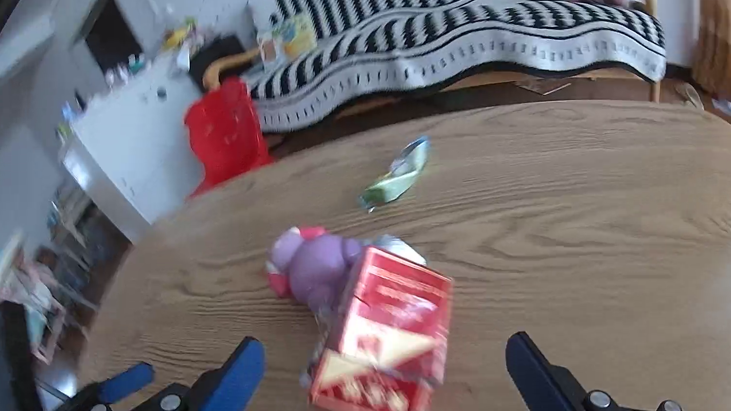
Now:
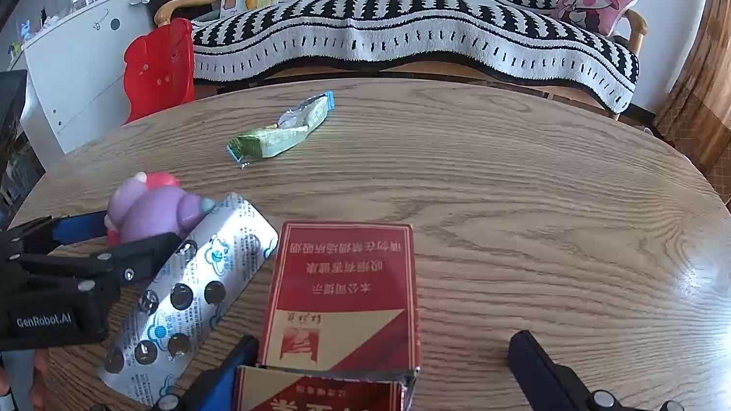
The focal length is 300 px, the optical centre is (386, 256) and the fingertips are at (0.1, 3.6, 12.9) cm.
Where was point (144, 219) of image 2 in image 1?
[311, 263]
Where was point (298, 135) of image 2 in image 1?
[411, 179]
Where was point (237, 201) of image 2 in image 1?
[390, 239]
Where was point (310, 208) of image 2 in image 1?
[438, 235]
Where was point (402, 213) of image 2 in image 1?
[502, 231]
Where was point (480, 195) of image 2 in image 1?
[557, 203]
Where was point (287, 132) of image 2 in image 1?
[402, 178]
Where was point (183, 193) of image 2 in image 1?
[341, 238]
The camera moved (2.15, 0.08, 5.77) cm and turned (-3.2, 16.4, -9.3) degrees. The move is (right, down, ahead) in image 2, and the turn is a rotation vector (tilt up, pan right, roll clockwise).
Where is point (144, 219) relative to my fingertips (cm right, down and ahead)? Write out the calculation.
Match in image 1: (311, 263)
Lens distortion: too large to triangulate
Estimated depth ≈ 11.5 cm
Right of the camera ≈ -12.3 cm
Down from the camera ≈ -1.9 cm
Offset = (right, down, depth) - fingertips = (-12.3, -1.9, 11.5) - (0.1, 3.6, 12.9) = (-12.4, -5.5, -1.4) cm
Between the fingers? no
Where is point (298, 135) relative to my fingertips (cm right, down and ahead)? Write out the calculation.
Match in image 1: (411, 179)
Lens distortion: too large to triangulate
Estimated depth ≈ 19.4 cm
Right of the camera ≈ -6.2 cm
Down from the camera ≈ -8.5 cm
Offset = (right, down, depth) - fingertips = (-6.2, -8.5, 19.4) - (0.1, 3.6, 12.9) = (-6.3, -12.1, 6.5) cm
Between the fingers? no
